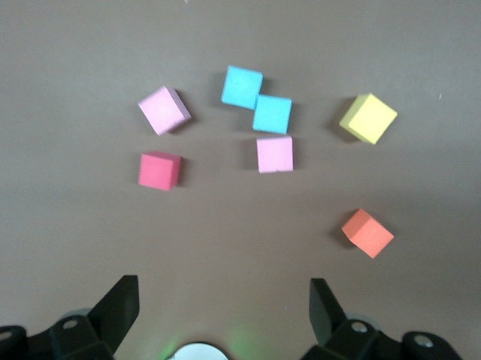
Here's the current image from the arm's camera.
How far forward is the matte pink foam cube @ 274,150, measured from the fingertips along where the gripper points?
Around 37.0 centimetres
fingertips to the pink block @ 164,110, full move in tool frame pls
Left 13.0 centimetres / up 16.0 centimetres / forward 36.7 centimetres
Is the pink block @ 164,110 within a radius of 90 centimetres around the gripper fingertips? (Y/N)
Y
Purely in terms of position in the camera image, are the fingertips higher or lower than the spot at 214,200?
Lower
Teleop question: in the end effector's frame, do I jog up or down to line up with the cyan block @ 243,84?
Up
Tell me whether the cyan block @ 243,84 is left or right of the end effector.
Right
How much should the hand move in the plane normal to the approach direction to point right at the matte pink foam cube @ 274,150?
Right 6.7 centimetres / up 8.9 centimetres
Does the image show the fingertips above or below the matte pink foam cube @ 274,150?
Below
